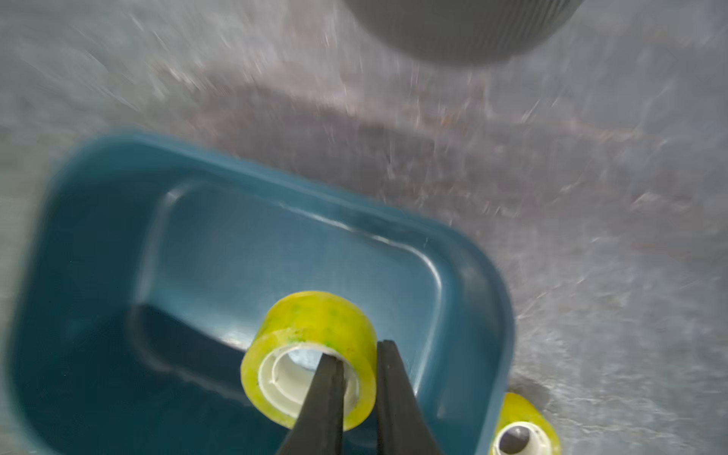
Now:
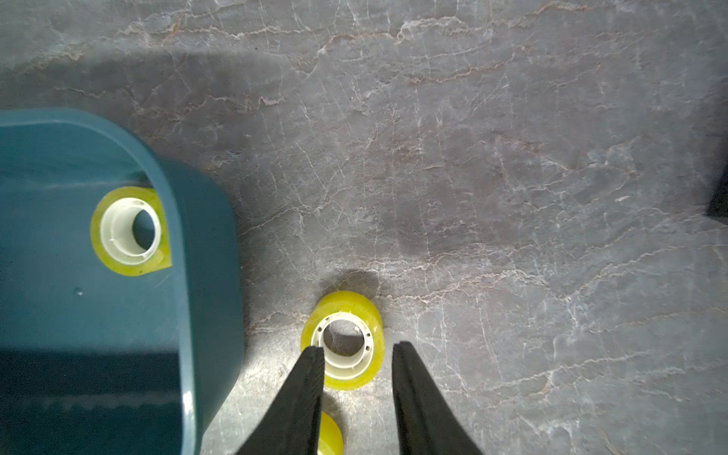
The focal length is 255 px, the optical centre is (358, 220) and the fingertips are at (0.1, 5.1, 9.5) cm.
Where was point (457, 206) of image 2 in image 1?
[640, 361]
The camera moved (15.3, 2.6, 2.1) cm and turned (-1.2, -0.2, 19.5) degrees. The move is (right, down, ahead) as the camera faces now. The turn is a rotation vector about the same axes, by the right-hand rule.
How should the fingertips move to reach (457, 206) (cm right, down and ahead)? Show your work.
Same point in image 1: (640, 361)
Lens distortion: small
Without the rotation = (640, 361) rotated by (1.2, 0.2, -19.5) degrees = (670, 253)
Disparity in x = 670 - 457 = 213 px
Pixels from centre = 670 - 358 = 312 px
Depth = (focal length * move right - pixels from centre * move ahead) / disparity = (255 * 15.3 - 312 * 2.1) / 213 = (3901.5 - 655.2) / 213 = 3246.3 / 213 = 15.2 cm
Right of the camera = (x - centre x) * depth / focal length = (457 - 358) * 15.2 / 255 = 5.9 cm
Down from the camera = (y - centre y) * depth / focal length = (206 - 220) * 15.2 / 255 = -0.8 cm
From the fingertips = (right, down, depth) - fingertips = (5.9, -0.8, 15.2) - (0.1, 5.1, 9.5) = (5.8, -5.9, 5.7) cm
Is that point where the fingertips would close? no
